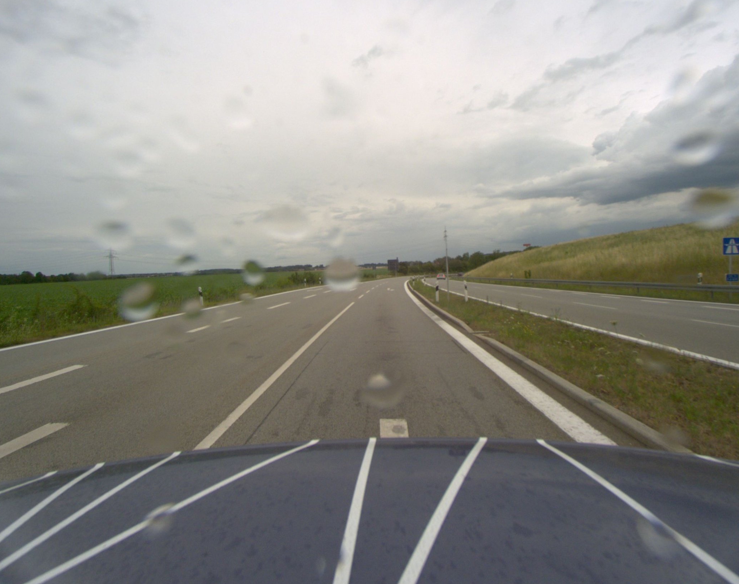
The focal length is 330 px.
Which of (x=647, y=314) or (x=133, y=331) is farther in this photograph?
(x=647, y=314)

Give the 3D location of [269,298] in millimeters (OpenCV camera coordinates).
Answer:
(-6778, 390, 22408)

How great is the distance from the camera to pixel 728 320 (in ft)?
32.1

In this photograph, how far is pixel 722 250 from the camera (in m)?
14.8

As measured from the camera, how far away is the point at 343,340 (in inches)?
323

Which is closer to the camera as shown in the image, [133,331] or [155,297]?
[133,331]

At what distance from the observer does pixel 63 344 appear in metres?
8.96

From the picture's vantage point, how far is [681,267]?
23.2 meters

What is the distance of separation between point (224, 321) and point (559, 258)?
149 ft

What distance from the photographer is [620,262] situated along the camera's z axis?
29.1m

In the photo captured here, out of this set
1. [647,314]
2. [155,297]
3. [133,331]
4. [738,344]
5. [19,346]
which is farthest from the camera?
[155,297]

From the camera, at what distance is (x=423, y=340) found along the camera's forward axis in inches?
311

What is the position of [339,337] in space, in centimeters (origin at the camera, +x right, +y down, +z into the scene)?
(-77, 116, 863)

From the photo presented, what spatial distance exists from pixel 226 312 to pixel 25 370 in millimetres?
8026

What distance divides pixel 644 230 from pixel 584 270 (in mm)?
25642

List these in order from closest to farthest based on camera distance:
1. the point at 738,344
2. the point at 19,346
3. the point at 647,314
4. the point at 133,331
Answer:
the point at 738,344 → the point at 19,346 → the point at 133,331 → the point at 647,314

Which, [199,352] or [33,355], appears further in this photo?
[33,355]

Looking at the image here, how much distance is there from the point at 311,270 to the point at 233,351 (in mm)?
40108

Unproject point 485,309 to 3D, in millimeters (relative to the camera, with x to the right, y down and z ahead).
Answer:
(4553, 660, 12859)

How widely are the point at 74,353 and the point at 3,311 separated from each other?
6498 mm

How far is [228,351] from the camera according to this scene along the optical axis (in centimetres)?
713

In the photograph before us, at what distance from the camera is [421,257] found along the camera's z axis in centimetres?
1718

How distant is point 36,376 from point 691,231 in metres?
51.8
